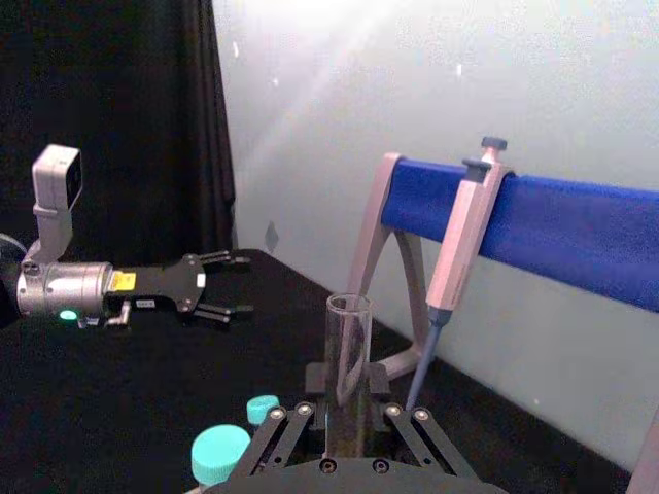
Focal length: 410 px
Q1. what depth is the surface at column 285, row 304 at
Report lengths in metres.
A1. 0.696

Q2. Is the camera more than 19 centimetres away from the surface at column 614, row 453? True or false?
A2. True

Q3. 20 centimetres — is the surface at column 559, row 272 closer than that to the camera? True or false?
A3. False

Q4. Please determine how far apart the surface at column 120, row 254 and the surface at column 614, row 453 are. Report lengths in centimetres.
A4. 100.0

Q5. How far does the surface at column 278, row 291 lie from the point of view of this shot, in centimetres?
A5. 74.3

